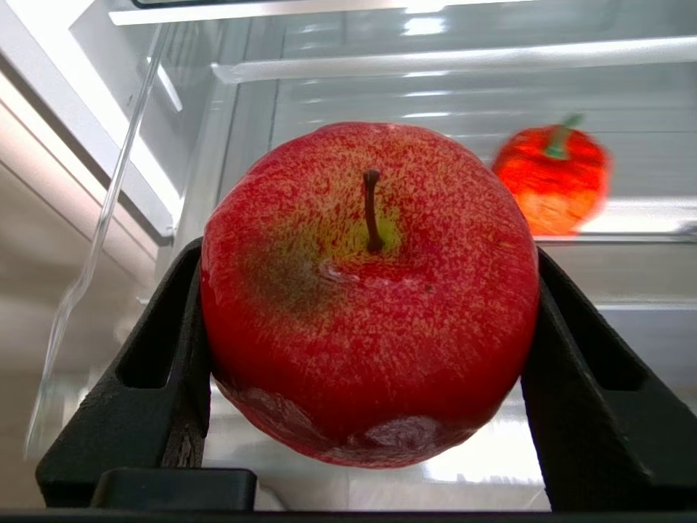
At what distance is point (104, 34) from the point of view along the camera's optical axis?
0.975 feet

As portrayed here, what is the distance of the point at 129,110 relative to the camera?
1.138ft

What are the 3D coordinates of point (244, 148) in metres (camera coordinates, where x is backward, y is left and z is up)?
(-0.409, 0.093, 0.101)

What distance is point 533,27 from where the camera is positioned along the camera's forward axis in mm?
450

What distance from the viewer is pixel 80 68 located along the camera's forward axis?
0.300 metres

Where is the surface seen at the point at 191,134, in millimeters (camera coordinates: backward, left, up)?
(-387, 134, 108)

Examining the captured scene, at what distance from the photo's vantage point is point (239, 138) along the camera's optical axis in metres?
0.406

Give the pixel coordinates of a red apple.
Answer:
(369,290)

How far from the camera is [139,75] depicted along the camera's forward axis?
33.4 centimetres

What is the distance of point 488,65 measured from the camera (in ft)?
1.449

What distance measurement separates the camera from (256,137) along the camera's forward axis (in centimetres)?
41.2
